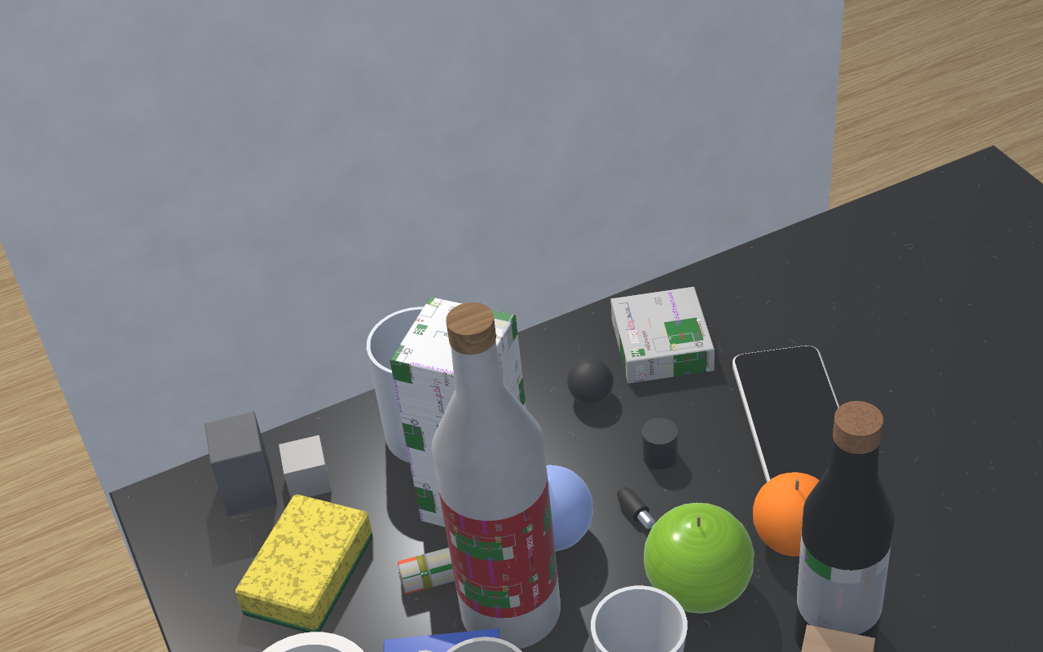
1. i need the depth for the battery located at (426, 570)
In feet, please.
3.8ft.
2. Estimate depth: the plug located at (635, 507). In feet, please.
3.9ft.
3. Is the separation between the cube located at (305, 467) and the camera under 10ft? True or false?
True.
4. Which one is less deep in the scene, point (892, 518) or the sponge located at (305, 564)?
Point (892, 518).
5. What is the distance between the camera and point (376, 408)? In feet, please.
4.3ft.
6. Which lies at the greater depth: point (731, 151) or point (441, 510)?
Point (731, 151).
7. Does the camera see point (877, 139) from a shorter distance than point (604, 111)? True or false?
False.
